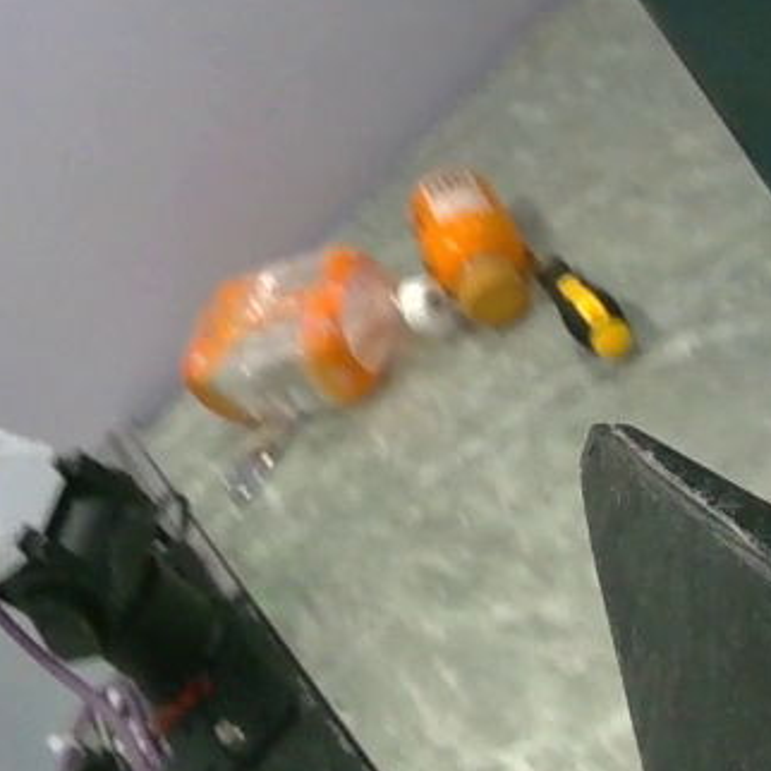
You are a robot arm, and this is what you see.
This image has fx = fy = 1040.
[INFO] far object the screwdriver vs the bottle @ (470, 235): The bottle
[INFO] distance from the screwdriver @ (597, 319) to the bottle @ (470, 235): 5 in
